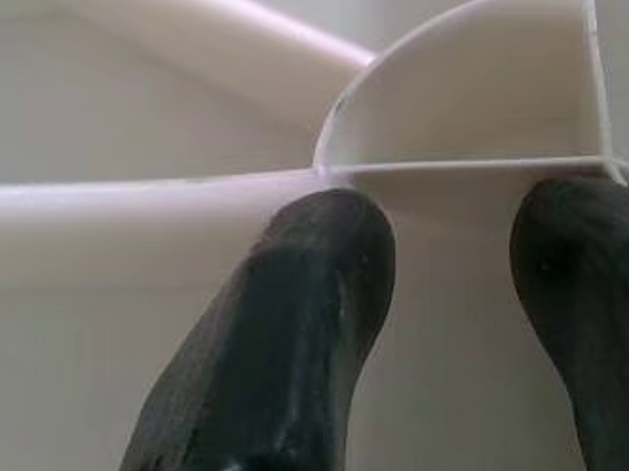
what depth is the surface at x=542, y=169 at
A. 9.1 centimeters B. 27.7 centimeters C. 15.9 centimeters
A. 9.1 centimeters
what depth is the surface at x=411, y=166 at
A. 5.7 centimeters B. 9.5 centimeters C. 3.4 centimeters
B. 9.5 centimeters
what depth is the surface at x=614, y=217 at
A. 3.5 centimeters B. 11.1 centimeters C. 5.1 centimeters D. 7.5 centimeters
D. 7.5 centimeters
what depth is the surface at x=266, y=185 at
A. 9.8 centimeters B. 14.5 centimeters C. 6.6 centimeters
A. 9.8 centimeters
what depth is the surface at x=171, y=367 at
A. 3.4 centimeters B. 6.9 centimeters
B. 6.9 centimeters
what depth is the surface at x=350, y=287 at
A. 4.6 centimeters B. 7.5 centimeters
B. 7.5 centimeters
